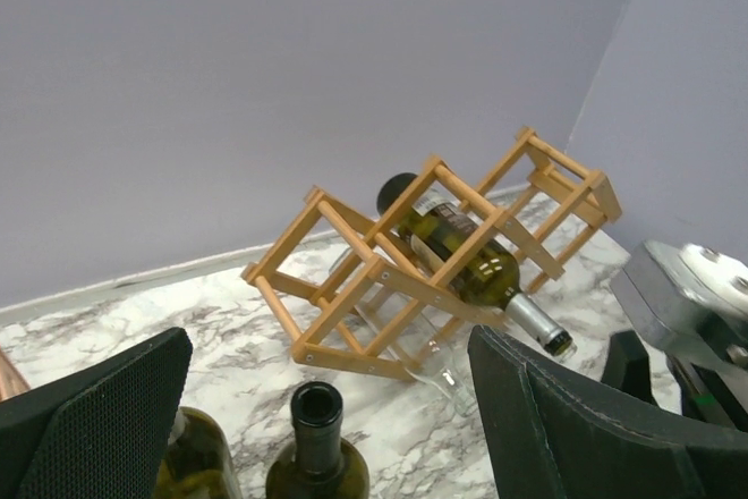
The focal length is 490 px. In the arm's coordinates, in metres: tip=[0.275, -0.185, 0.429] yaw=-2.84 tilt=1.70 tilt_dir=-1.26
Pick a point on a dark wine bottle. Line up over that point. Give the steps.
Dark wine bottle: pixel (433, 228)
Spot straight below the gripper: below the image
Gap right in the image ≈ 0.122 m
Gap up in the image ≈ 0.357 m
Image right, in the arm's axes = (cos(yaw), sin(yaw)) = (cos(-2.84), sin(-2.84)) = (-0.955, -0.297)
Image up, in the arm's axes = (-sin(yaw), cos(yaw)) = (0.297, -0.955)
Move = gap right × image right + gap up × image up = 0.122 × (-0.955, -0.297) + 0.357 × (0.297, -0.955) = (-0.010, -0.377) m
Target = tip + move = (0.275, -0.185) + (-0.010, -0.377) = (0.265, -0.562) m
Length of the move = √((-0.010)² + (-0.377)²) = 0.377 m
Already lined up (within 0.02 m)? 0.377 ≥ 0.02, so no
